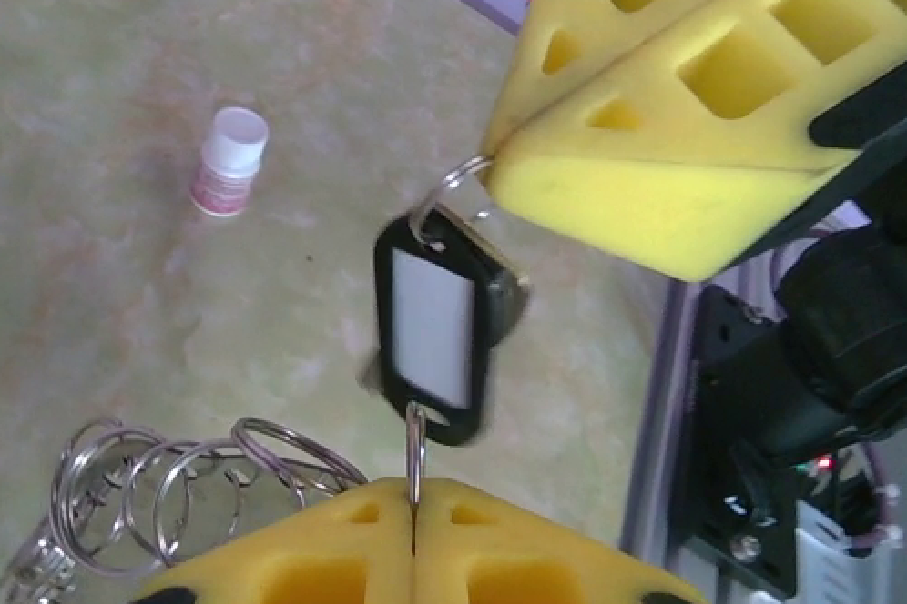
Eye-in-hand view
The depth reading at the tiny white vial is 327 mm.
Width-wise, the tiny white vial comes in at 28 mm.
